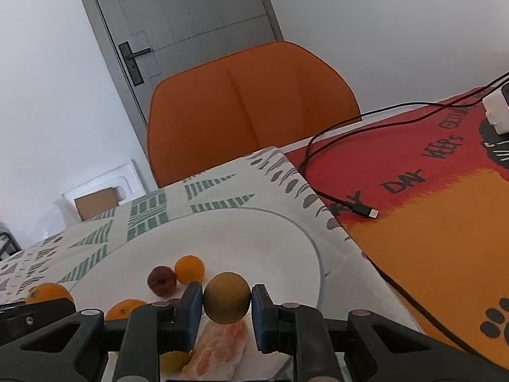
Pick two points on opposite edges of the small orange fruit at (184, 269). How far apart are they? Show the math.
True span ~ 2.4 cm
Endpoints: (174, 271), (204, 267)
Span in pixels = sqrt((204 - 174)**2 + (271 - 267)**2) = 30 px
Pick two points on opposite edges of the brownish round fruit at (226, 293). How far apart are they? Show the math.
True span ~ 2.1 cm
Endpoints: (226, 272), (226, 324)
Span in pixels = 324 - 272 = 52 px
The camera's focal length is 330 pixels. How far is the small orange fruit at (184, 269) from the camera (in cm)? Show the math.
Depth = focal length * true span / span in pixels = 330 * 2.4 / 30 = 26.4 cm
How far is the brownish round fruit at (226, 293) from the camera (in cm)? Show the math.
Depth = focal length * true span / span in pixels = 330 * 2.1 / 52 = 13.3 cm
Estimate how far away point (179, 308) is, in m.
0.102
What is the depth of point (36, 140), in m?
1.507
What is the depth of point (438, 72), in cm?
62.6
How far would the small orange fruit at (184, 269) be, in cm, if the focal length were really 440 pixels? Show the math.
Depth = focal length * true span / span in pixels = 440 * 2.4 / 30 = 35.2 cm
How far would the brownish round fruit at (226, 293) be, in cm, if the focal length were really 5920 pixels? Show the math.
Depth = focal length * true span / span in pixels = 5920 * 2.1 / 52 = 239.1 cm
